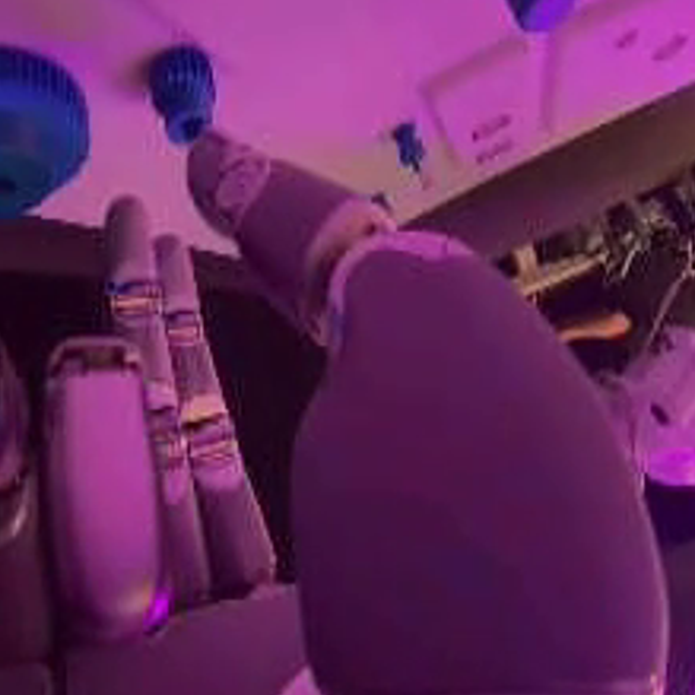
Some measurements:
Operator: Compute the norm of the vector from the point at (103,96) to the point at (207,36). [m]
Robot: Somewhere around 0.041 m.
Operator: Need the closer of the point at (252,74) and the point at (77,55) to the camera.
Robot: The point at (77,55) is in front.
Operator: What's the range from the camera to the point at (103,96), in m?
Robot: Roughly 0.118 m from the viewpoint.
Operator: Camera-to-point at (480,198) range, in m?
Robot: About 0.371 m.
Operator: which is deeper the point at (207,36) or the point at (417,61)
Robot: the point at (417,61)
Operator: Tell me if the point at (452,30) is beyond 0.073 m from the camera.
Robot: Yes.
